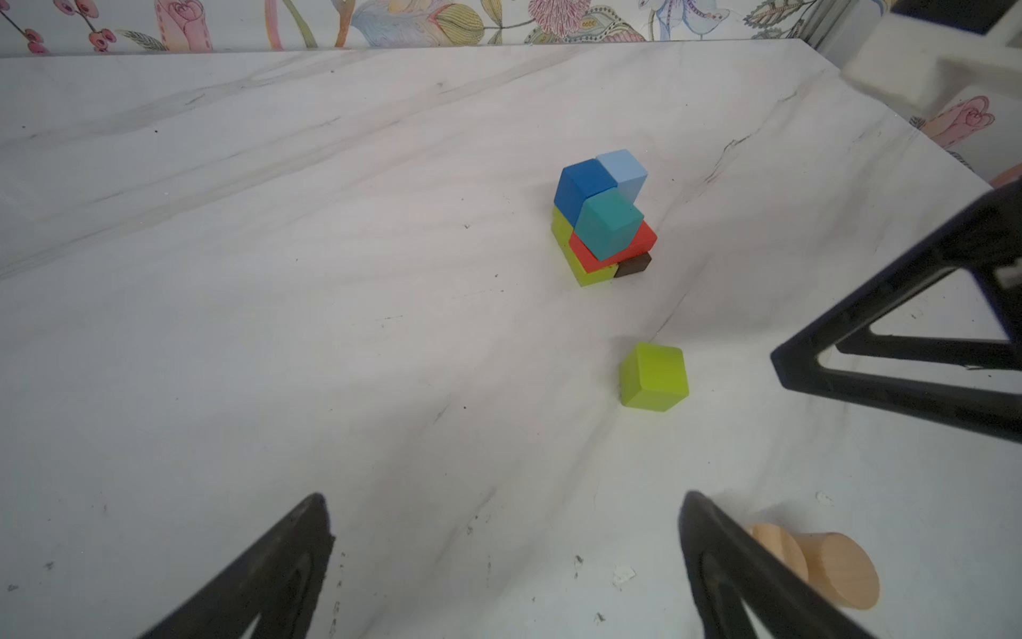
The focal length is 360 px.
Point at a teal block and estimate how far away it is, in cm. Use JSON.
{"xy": [608, 222], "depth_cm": 23.6}
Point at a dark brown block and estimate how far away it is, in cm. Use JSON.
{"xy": [633, 264], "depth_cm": 28.1}
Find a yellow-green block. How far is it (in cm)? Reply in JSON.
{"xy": [654, 380], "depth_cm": 21.5}
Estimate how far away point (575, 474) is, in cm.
21.3
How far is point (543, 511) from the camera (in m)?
0.201
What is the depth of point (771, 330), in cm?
28.1
